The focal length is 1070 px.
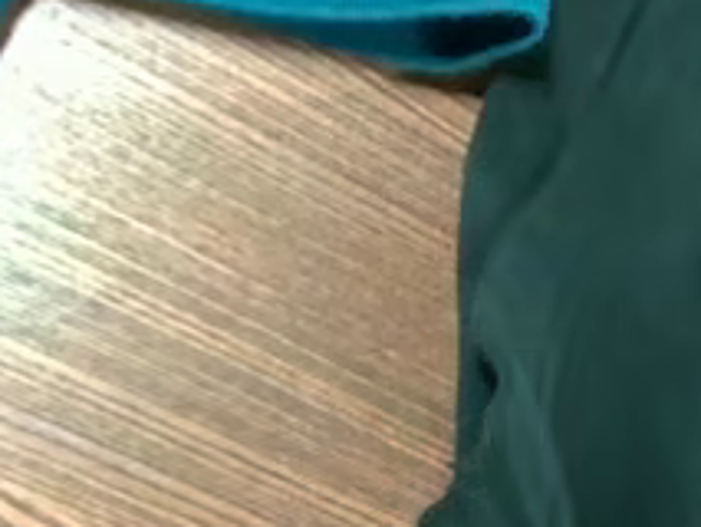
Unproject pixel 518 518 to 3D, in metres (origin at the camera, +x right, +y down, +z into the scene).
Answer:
(0.040, 0.060, 0.246)

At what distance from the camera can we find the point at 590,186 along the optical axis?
0.847 ft

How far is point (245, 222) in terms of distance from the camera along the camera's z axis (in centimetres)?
25.1

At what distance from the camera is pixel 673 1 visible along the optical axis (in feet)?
0.882

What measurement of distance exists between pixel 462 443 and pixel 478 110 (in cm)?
8.1

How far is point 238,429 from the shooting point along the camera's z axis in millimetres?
245

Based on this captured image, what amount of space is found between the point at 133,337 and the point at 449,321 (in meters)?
0.072

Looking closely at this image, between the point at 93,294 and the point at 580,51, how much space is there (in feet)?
0.424

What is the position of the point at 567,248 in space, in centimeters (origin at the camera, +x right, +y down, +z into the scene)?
(5.3, -0.3, 25.5)

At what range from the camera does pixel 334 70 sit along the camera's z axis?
0.259 m

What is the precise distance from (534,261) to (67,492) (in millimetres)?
118

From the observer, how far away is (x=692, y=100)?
26.5 cm

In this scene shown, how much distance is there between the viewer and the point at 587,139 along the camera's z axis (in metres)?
0.260

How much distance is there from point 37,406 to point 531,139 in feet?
0.423

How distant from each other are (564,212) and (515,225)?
13 mm

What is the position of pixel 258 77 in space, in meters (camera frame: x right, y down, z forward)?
(-0.020, -0.042, 0.256)

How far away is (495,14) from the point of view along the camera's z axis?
9.77 inches

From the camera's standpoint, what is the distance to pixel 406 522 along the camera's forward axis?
24.8cm
